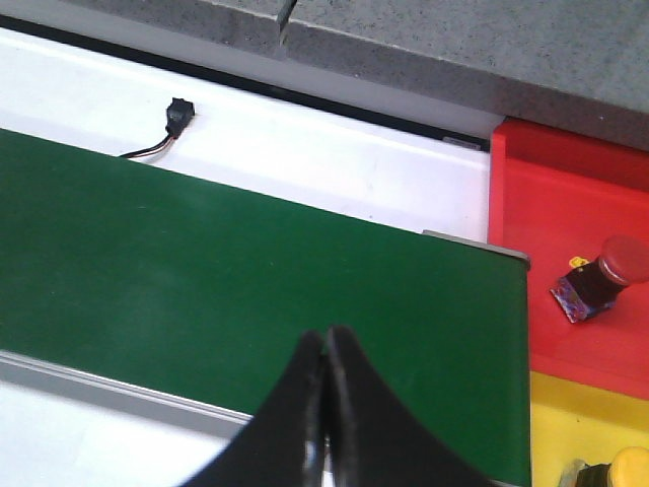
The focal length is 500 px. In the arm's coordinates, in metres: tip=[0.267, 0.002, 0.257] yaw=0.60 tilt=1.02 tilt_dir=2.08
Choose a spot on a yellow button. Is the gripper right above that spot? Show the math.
Yellow button: at (630, 467)
Where the gripper would land: below the image
Offset right in the image ≈ 0.184 m
Offset up in the image ≈ 0.017 m
Image right, in the arm's axes = (cos(yaw), sin(yaw)) = (cos(0.60), sin(0.60)) = (0.825, 0.565)
Image up, in the arm's axes = (-sin(yaw), cos(yaw)) = (-0.565, 0.825)
Move = offset right * image right + offset up * image up = 0.184 * (0.825, 0.565) + 0.017 * (-0.565, 0.825) = (0.142, 0.118) m
New position = tip + move = (0.267, 0.002) + (0.142, 0.118) = (0.409, 0.120) m
Distance to move = sqrt(0.142^2 + 0.118^2) = 0.185 m
Lined up (within 0.02 m)? 0.185 >= 0.02, so no
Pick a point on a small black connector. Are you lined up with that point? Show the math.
Small black connector: at (181, 114)
Where the gripper would land: below the image
Offset right in the image ≈ -0.109 m
Offset up in the image ≈ 0.329 m
Image right, in the arm's axes = (cos(yaw), sin(yaw)) = (cos(0.60), sin(0.60)) = (0.825, 0.565)
Image up, in the arm's axes = (-sin(yaw), cos(yaw)) = (-0.565, 0.825)
Move = offset right * image right + offset up * image up = -0.109 * (0.825, 0.565) + 0.329 * (-0.565, 0.825) = (-0.276, 0.210) m
New position = tip + move = (0.267, 0.002) + (-0.276, 0.210) = (-0.009, 0.212) m
Distance to move = sqrt((-0.276)^2 + 0.210^2) = 0.347 m
Lined up (within 0.02 m)? 0.347 >= 0.02, so no
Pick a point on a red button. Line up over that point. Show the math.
Red button: at (625, 254)
Where the gripper would land: below the image
Offset right in the image ≈ 0.230 m
Offset up in the image ≈ 0.156 m
Image right, in the arm's axes = (cos(yaw), sin(yaw)) = (cos(0.60), sin(0.60)) = (0.825, 0.565)
Image up, in the arm's axes = (-sin(yaw), cos(yaw)) = (-0.565, 0.825)
Move = offset right * image right + offset up * image up = 0.230 * (0.825, 0.565) + 0.156 * (-0.565, 0.825) = (0.102, 0.259) m
New position = tip + move = (0.267, 0.002) + (0.102, 0.259) = (0.369, 0.261) m
Distance to move = sqrt(0.102^2 + 0.259^2) = 0.278 m
Lined up before the move (within 0.02 m)? 0.278 >= 0.02, so no
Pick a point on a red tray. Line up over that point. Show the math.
Red tray: at (566, 192)
Where the gripper would land: below the image
Offset right in the image ≈ 0.263 m
Offset up in the image ≈ 0.279 m
Image right, in the arm's axes = (cos(yaw), sin(yaw)) = (cos(0.60), sin(0.60)) = (0.825, 0.565)
Image up, in the arm's axes = (-sin(yaw), cos(yaw)) = (-0.565, 0.825)
Move = offset right * image right + offset up * image up = 0.263 * (0.825, 0.565) + 0.279 * (-0.565, 0.825) = (0.059, 0.379) m
New position = tip + move = (0.267, 0.002) + (0.059, 0.379) = (0.326, 0.381) m
Distance to move = sqrt(0.059^2 + 0.379^2) = 0.384 m
Lined up before the move (within 0.02 m)? 0.384 >= 0.02, so no
